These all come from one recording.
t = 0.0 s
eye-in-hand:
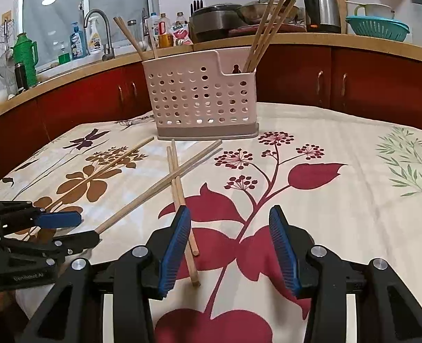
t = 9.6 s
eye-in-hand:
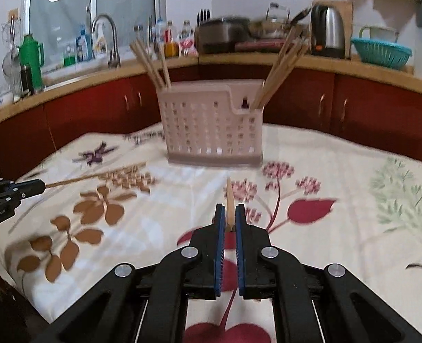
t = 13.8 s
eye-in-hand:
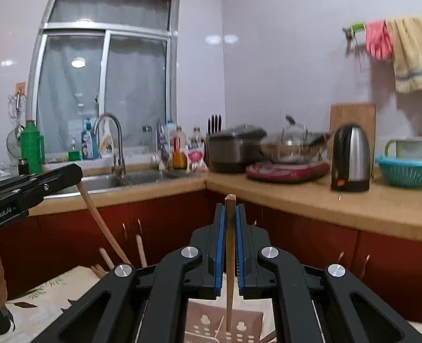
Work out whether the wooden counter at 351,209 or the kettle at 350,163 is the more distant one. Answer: The kettle.
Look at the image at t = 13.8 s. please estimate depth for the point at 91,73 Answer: About 1284 mm.
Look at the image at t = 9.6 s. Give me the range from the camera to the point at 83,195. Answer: About 350 mm.
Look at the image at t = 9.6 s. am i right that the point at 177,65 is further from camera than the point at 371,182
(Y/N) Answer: Y.
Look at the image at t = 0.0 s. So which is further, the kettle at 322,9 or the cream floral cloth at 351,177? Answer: The kettle.
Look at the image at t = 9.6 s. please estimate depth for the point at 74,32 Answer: About 1016 mm.
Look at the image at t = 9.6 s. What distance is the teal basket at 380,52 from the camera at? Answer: About 538 mm.
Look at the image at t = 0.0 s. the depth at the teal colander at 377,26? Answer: About 477 mm.
